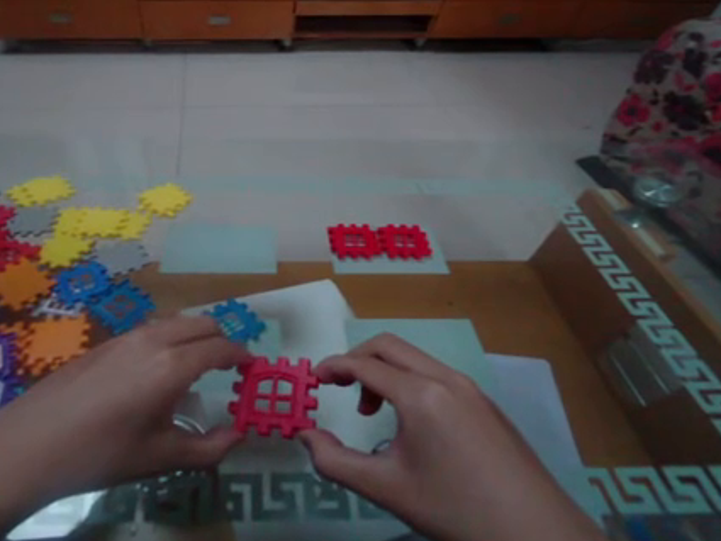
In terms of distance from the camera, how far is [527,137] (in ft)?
5.120

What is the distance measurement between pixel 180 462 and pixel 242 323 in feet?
0.708

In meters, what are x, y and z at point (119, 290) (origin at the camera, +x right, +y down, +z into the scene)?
(-0.233, 0.030, 0.514)

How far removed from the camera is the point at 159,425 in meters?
0.296

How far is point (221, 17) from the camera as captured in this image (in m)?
1.470

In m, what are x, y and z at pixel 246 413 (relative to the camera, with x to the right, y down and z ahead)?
(-0.071, 0.109, 0.359)

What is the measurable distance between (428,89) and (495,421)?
161.5 cm

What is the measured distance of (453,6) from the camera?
155.5 centimetres

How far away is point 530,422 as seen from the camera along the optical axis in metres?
0.852

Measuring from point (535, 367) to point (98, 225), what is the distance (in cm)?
69.2

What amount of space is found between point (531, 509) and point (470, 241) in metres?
0.887

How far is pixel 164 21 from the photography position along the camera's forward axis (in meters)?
1.434

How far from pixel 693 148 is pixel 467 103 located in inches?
28.38

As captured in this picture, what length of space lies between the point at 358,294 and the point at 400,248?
1.307ft

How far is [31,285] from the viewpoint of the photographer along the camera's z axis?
1.592ft

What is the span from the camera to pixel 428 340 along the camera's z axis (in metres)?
0.572

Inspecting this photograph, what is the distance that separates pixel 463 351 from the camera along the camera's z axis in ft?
1.892

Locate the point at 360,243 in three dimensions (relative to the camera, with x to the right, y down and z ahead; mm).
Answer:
(0, -39, 604)
